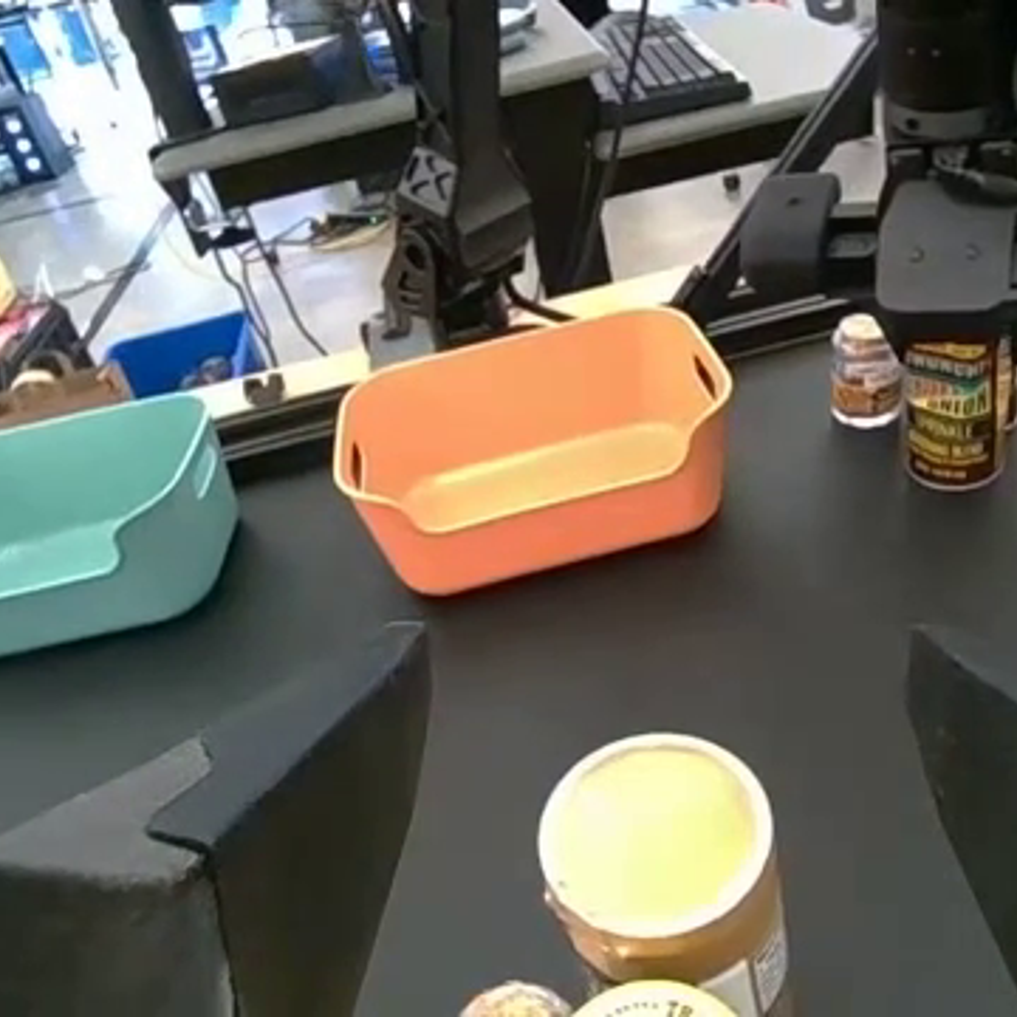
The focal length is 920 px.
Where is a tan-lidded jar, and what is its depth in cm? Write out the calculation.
Pixel: (659, 854)
Edge pixels: (545, 892), (778, 866)
Span in the image = √((778 - 545)² + (892 - 866)²) = 234 px
True span ≈ 5.7 cm
Distance from the camera = focal length · true span / span in the image = 920 · 5.7 / 234 = 22.4 cm
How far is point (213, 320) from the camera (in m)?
2.824
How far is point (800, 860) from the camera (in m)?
0.338
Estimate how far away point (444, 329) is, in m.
0.616
